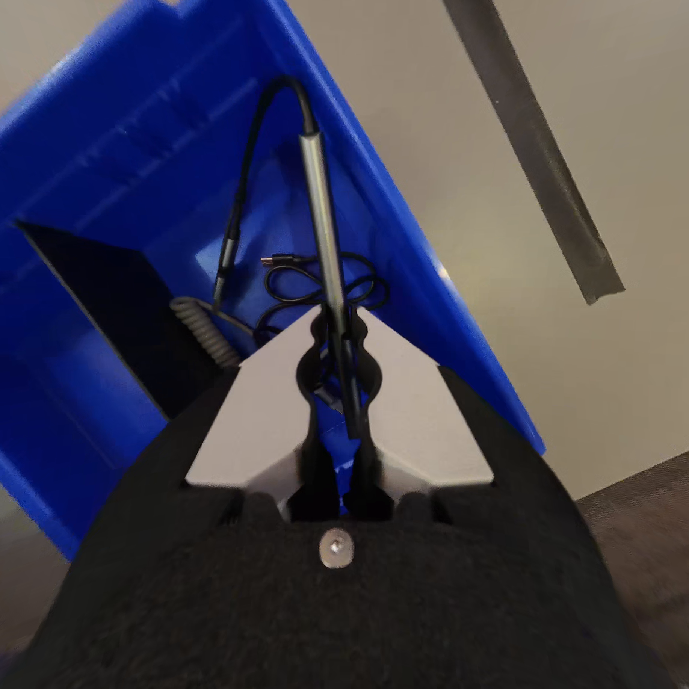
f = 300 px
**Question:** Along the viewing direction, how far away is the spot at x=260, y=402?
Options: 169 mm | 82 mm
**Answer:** 82 mm

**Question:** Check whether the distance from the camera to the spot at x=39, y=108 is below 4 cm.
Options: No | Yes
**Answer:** No

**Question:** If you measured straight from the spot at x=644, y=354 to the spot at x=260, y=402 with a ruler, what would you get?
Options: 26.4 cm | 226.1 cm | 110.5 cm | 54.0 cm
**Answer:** 26.4 cm

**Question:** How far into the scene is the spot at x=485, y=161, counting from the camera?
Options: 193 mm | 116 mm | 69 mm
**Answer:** 193 mm

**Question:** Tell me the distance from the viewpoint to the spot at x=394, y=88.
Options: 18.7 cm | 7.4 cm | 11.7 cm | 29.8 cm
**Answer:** 18.7 cm

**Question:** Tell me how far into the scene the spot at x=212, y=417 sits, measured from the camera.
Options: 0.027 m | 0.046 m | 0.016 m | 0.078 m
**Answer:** 0.078 m

